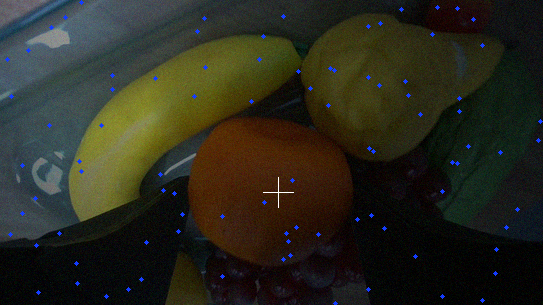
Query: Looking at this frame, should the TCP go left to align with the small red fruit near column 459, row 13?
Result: No.
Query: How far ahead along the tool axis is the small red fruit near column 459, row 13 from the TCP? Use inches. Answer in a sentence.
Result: Along where the gripper points, the separation between its tips and the small red fruit near column 459, row 13 is 1.7in.
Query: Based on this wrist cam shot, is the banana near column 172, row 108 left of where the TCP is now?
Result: Yes.
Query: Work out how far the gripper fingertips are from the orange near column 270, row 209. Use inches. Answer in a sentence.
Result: The gap between the jaw tips and the orange near column 270, row 209 is about 1.8in.
